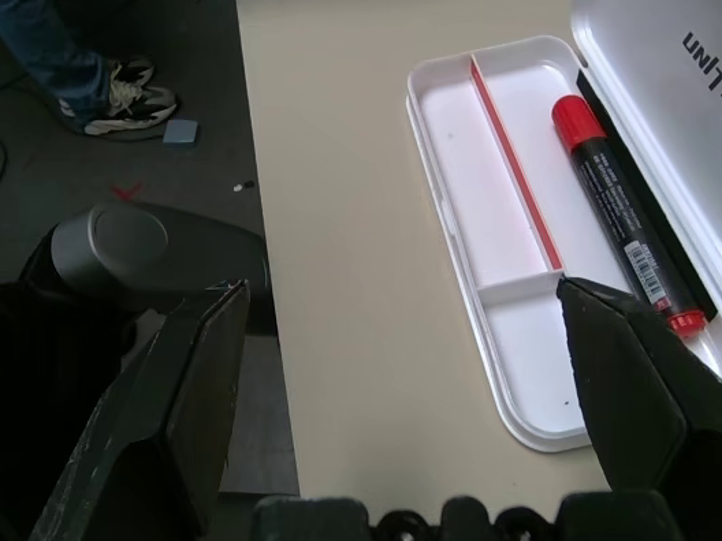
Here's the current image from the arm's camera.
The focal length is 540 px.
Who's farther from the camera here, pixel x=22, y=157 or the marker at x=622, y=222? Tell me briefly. Pixel x=22, y=157, it's more distant.
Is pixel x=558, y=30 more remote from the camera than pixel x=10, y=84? No.
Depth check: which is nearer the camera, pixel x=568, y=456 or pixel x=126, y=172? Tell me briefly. The nearer one is pixel x=568, y=456.
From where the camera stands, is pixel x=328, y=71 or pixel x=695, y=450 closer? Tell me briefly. Pixel x=695, y=450 is closest.
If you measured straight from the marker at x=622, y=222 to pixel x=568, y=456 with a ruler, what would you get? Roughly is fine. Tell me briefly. That's roughly 10 centimeters.
